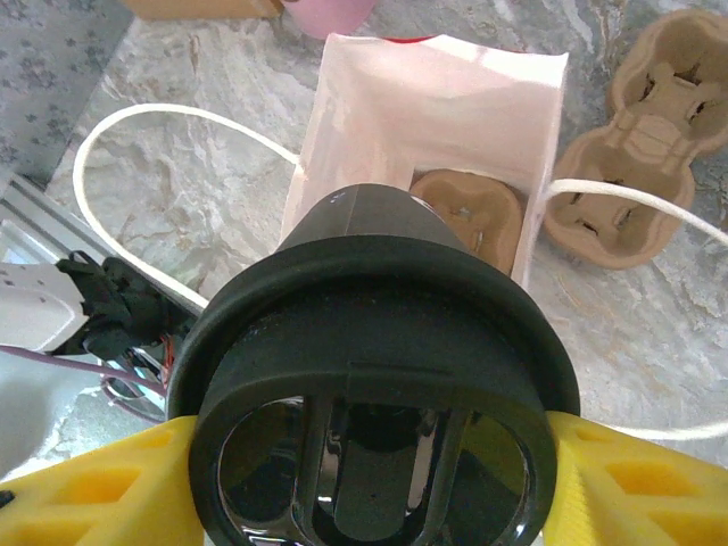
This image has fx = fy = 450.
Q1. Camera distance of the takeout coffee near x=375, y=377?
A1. 6.6 cm

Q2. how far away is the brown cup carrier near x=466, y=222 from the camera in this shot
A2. 43.1 cm

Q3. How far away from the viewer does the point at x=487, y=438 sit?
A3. 7.7 cm

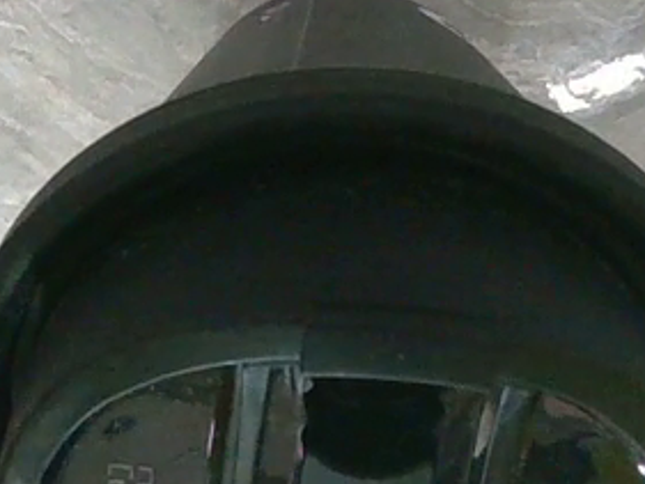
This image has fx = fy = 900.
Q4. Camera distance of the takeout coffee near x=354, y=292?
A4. 7.7 cm

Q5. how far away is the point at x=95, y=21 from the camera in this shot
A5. 18.8 cm

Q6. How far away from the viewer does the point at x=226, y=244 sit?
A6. 8.4 cm

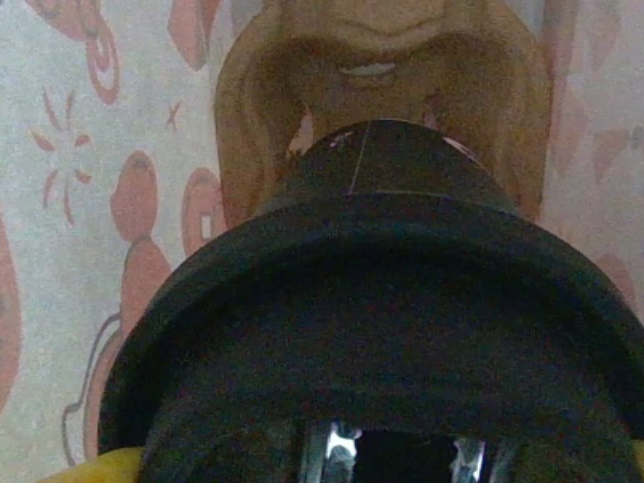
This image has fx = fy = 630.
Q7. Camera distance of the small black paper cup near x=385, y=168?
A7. 12.0 cm

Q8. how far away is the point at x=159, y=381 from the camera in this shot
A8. 8.9 cm

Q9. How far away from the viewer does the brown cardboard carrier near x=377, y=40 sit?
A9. 17.9 cm

